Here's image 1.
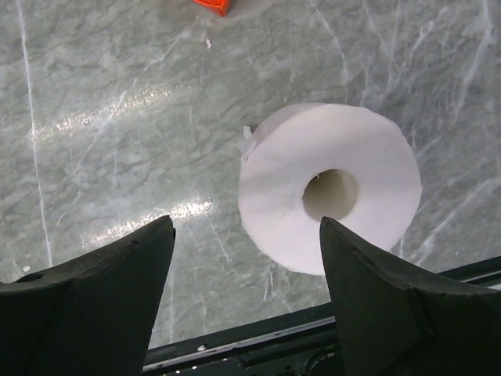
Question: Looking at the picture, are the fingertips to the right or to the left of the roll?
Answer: left

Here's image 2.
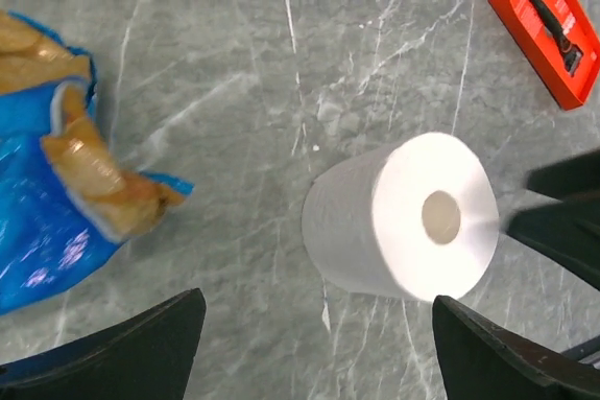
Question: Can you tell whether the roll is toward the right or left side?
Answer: right

